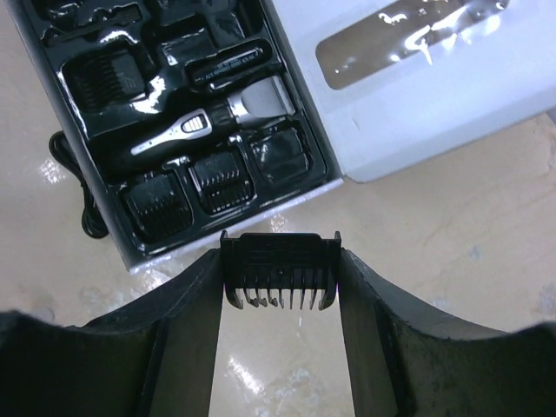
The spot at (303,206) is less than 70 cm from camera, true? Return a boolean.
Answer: True
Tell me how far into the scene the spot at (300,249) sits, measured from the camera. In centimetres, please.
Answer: 14 cm
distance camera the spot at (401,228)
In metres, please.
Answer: 0.38 m
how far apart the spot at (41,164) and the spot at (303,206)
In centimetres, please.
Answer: 27 cm
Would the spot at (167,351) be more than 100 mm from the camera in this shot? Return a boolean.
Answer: False
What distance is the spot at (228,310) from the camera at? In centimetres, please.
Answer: 36 cm
